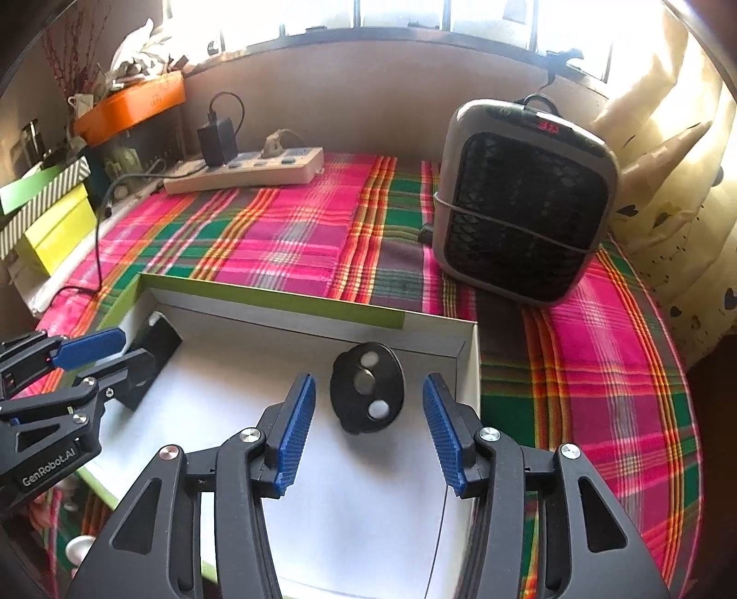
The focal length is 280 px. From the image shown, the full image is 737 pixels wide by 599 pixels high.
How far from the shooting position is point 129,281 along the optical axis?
0.705 feet

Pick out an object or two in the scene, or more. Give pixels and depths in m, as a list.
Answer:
- round black disc [368, 388]: 0.127 m
- grey heater [524, 202]: 0.137 m

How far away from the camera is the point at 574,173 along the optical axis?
0.111 m

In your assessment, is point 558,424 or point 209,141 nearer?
point 558,424

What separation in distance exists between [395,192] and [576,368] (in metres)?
0.256

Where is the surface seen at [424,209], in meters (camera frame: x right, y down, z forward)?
(0.061, -0.105, 0.281)

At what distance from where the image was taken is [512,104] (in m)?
0.117

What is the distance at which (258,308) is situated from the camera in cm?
16.4

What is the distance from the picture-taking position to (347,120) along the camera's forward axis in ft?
1.292

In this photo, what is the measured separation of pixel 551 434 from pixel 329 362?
14.1 centimetres

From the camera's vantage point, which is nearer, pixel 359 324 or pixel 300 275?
pixel 359 324

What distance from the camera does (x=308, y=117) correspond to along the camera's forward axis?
15.79 inches

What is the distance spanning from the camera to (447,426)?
8.3 cm

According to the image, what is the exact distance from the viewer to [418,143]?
1.293 ft

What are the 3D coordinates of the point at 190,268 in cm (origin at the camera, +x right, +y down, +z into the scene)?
(-16.0, -3.7, 22.1)

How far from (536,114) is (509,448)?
166mm

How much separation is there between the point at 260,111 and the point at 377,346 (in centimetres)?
50.2

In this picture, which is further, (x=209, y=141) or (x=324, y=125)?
(x=324, y=125)
